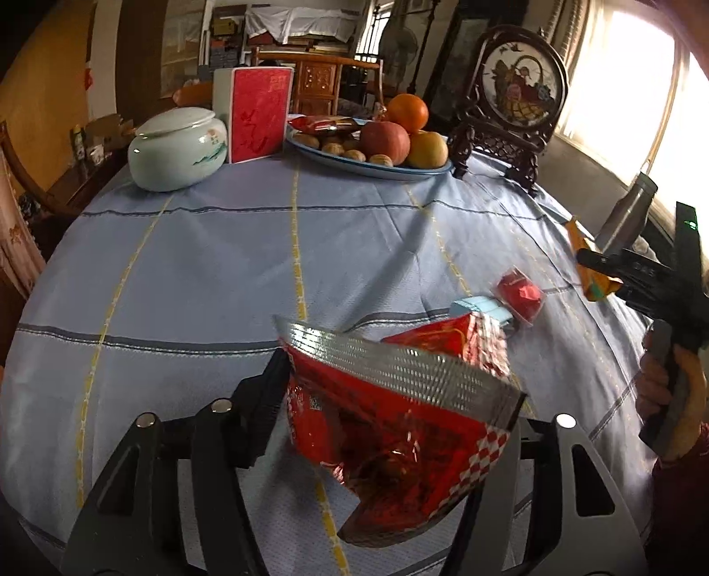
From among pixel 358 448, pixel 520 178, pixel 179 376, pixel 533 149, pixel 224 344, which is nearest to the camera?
pixel 358 448

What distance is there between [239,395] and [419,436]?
0.057 metres

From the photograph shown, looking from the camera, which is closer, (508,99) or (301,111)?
(508,99)

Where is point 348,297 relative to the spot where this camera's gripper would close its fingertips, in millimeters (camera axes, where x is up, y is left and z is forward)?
(24, 6, 77)

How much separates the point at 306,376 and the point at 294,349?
0.010m

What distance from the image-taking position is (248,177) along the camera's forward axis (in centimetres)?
31.4

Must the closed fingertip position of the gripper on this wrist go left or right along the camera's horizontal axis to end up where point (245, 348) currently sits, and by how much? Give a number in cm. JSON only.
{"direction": "left", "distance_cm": 7.0}

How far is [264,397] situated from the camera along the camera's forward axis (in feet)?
0.253

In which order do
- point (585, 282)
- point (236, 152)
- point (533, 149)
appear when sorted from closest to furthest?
point (585, 282), point (236, 152), point (533, 149)

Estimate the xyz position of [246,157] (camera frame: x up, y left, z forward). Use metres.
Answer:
(0.184, 0.161, 0.347)

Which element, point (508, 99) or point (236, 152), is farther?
point (508, 99)

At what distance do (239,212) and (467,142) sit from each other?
1.389ft

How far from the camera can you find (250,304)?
18.5cm

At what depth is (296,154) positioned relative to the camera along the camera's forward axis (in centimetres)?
38.8

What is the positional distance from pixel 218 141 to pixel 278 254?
0.601 feet

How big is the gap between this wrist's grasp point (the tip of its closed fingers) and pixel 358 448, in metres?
0.055

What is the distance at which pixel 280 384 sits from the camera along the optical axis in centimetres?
8.8

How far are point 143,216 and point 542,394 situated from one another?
0.422m

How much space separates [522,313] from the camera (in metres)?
0.199

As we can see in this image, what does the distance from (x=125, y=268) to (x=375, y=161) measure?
33.9cm

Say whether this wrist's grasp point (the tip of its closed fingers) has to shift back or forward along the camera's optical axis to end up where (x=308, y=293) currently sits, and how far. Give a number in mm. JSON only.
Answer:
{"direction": "forward", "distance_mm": 72}

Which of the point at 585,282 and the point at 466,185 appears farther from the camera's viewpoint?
the point at 466,185

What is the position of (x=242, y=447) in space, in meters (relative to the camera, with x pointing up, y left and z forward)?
(-0.045, 0.031, 0.061)

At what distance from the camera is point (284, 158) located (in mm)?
370

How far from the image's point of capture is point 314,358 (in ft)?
0.279

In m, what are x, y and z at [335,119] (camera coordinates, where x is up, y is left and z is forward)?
(0.260, 0.033, 0.378)

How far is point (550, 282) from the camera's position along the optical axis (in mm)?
285
